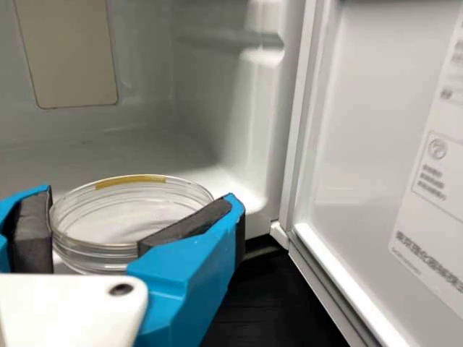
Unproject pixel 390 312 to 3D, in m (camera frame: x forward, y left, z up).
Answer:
(0.191, -0.094, -0.083)

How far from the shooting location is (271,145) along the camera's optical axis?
29.1 centimetres

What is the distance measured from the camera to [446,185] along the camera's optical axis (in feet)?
0.463

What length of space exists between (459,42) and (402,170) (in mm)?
64

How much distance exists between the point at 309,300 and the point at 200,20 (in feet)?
1.085

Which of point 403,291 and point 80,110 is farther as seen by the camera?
point 80,110

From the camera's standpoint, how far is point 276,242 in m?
0.338

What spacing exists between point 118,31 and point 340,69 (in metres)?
0.349

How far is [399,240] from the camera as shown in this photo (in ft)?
0.576

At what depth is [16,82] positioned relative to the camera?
420mm

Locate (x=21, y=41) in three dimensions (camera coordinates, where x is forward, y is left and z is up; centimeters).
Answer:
(40.5, 25.8, 16.1)

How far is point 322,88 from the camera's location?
227mm

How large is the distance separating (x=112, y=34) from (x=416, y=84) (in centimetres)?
41.0

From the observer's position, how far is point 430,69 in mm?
142

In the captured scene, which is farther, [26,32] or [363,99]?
[26,32]

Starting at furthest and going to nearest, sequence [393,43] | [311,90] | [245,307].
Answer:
1. [245,307]
2. [311,90]
3. [393,43]

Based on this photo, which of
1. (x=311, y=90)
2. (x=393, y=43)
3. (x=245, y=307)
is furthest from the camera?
(x=245, y=307)

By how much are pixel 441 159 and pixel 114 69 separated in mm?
434

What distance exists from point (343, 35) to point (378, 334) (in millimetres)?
180

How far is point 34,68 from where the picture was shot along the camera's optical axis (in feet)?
1.387

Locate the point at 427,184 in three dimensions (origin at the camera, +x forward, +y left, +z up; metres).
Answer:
(0.152, -0.092, -0.006)

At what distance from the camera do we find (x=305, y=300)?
1.079 feet

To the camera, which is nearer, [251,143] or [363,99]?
[363,99]
